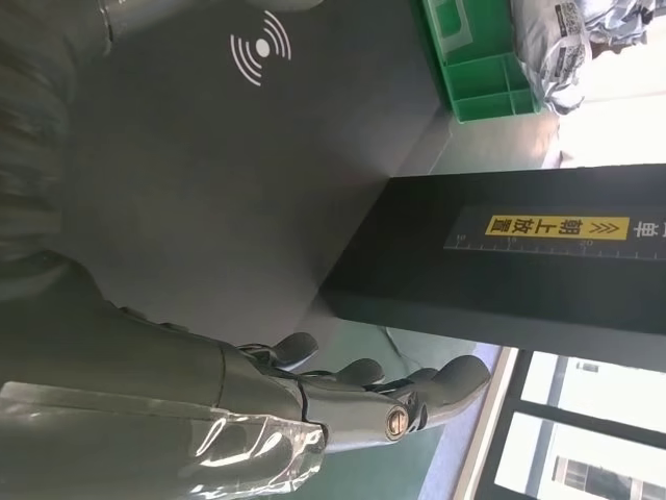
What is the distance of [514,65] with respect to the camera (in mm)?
465

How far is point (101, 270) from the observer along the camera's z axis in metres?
0.211

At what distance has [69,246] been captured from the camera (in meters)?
0.200

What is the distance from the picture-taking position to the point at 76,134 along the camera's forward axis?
201 mm
